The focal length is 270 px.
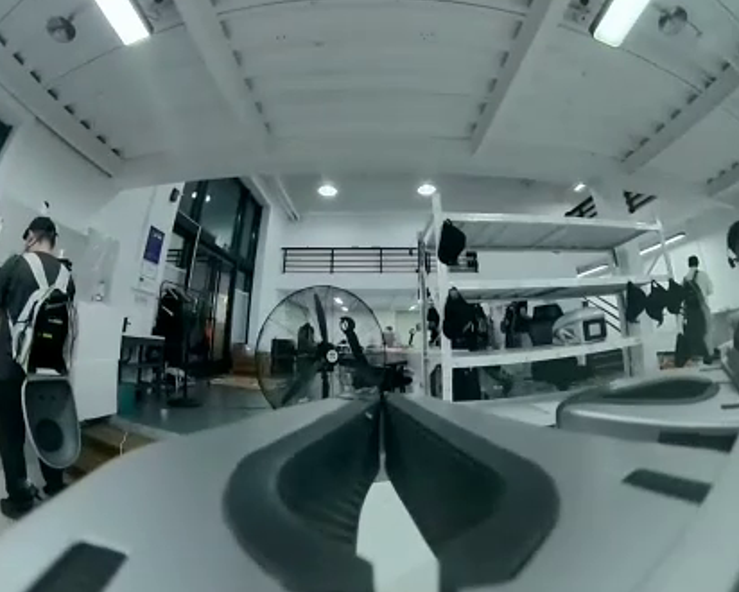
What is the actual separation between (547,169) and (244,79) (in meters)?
2.810

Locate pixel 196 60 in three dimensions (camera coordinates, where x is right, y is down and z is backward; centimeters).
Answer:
(-121.6, -157.2, -126.5)

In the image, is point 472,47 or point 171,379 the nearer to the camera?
point 472,47

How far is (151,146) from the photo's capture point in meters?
2.072

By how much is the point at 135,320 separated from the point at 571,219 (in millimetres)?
4404

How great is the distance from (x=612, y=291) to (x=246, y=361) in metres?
6.034

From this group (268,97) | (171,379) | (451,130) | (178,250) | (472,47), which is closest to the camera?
(472,47)

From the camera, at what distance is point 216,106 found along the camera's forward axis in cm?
172.3

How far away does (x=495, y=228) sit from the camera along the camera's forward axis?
1667 mm

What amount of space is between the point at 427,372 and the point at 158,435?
224.3 cm

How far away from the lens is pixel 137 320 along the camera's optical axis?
2.733m

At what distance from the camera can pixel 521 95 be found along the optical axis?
1592mm

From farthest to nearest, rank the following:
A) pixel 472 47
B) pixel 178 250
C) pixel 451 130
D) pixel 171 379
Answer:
pixel 178 250 → pixel 171 379 → pixel 451 130 → pixel 472 47

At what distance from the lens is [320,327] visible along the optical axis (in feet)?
4.856

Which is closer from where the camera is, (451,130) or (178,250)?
(451,130)

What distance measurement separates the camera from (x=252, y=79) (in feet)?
5.006

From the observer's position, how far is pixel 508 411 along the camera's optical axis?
1.559 meters

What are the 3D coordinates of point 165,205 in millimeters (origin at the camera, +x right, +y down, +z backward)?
(-2857, -1194, -3152)

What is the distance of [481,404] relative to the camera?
179.3 centimetres

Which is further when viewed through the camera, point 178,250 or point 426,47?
point 178,250

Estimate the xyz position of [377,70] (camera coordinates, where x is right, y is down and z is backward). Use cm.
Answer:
(4.5, -154.6, -149.7)

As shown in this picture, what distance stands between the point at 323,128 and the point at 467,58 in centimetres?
130.1

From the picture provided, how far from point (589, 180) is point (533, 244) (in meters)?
1.232
